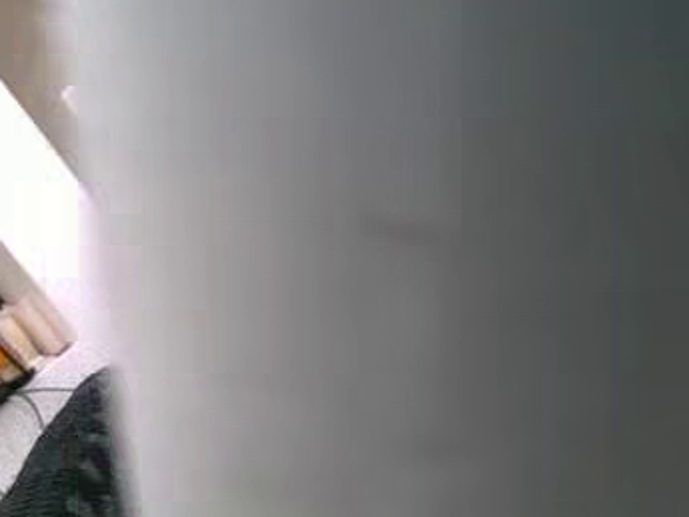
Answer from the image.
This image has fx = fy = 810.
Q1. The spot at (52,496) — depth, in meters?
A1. Maybe 0.065m.

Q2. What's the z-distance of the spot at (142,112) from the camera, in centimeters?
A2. Close to 5.3cm.

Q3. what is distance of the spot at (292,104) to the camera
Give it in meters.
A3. I'd say 0.046m.

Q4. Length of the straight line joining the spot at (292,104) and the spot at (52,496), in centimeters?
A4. Somewhere around 4.0cm.

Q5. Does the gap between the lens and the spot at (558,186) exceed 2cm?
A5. yes

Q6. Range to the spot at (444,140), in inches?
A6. 1.7in or so.

